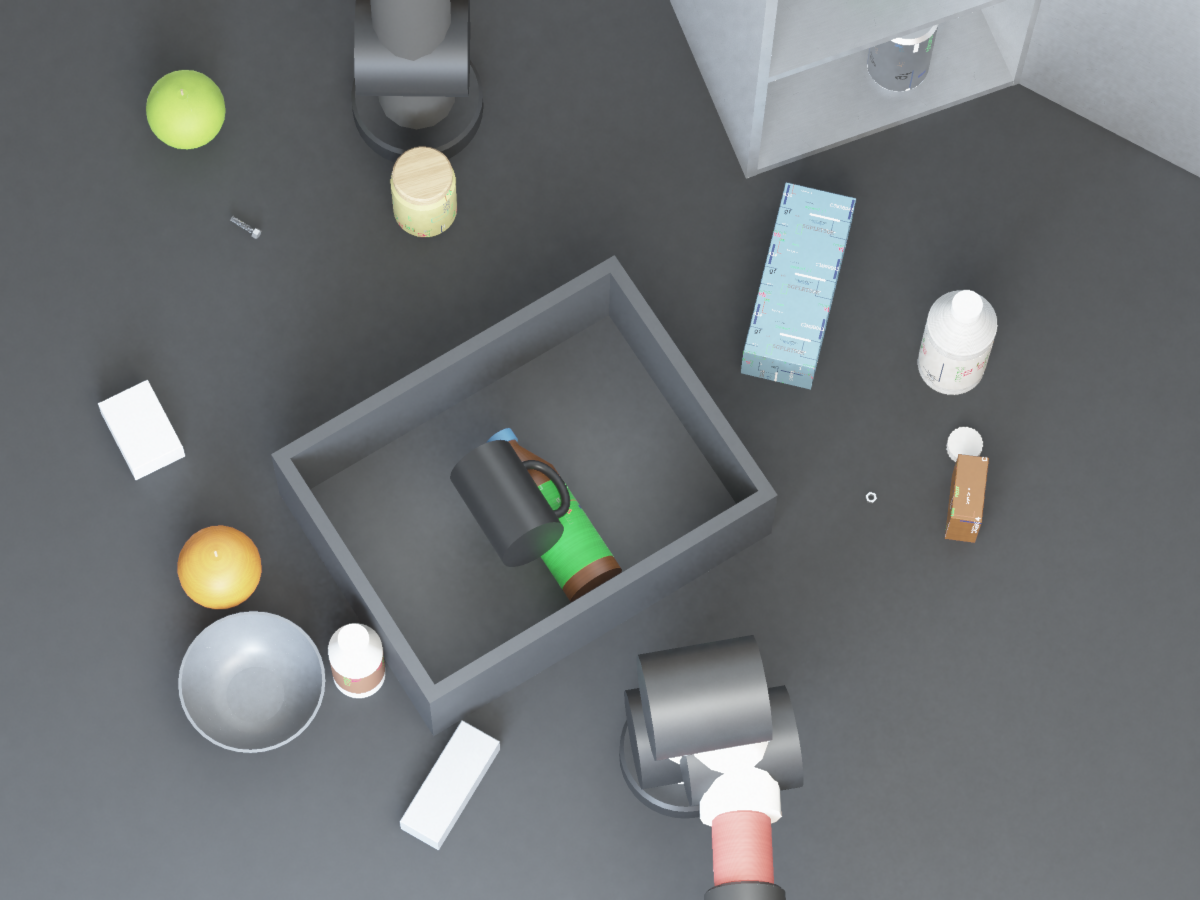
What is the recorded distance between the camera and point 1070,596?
3.902 m

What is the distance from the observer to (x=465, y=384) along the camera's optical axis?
3.925m

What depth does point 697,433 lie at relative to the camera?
3.917 meters

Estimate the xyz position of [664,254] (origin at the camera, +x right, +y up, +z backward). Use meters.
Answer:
(0.067, 0.203, -4.022)

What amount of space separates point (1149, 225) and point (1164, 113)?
0.130 m

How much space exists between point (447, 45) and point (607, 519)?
0.503 meters

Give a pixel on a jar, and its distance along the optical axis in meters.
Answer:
(423, 192), 3.938 meters

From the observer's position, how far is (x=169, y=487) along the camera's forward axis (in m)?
3.931

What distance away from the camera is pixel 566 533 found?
3852 mm

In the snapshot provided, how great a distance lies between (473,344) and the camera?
3858mm

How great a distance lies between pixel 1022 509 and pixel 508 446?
1.746 ft

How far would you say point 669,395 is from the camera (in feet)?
12.925

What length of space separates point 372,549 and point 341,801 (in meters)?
0.262

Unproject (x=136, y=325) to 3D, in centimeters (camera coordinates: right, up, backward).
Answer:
(-47.7, 12.8, -398.9)

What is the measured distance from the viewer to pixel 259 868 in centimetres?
380.0
